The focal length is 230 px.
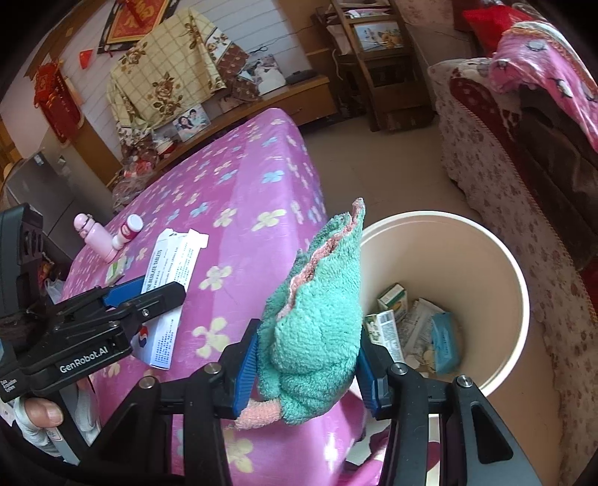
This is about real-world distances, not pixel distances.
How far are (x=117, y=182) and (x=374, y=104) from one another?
6.285ft

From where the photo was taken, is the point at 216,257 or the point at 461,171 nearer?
the point at 216,257

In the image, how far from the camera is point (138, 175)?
126.5 centimetres

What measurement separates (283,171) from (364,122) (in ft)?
4.40

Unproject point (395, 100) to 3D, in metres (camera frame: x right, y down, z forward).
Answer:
(0.509, -0.894, 0.950)

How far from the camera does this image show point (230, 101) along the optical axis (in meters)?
1.29

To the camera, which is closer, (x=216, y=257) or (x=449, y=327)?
(x=216, y=257)

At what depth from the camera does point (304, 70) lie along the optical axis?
1181 millimetres

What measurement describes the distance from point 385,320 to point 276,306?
0.994ft

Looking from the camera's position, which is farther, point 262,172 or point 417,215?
point 262,172

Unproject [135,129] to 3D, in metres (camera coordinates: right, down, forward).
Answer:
(-1.229, -0.990, 1.130)

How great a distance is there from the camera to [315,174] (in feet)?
2.19

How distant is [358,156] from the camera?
3.563 ft

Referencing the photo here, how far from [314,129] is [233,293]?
162.1 centimetres

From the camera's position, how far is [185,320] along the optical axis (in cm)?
22.6

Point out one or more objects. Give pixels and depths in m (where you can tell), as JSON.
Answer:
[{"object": "bin", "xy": [501, 262]}, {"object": "green towel", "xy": [318, 310], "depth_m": 0.097}]

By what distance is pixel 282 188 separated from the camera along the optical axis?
0.31m

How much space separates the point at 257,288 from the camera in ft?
0.70
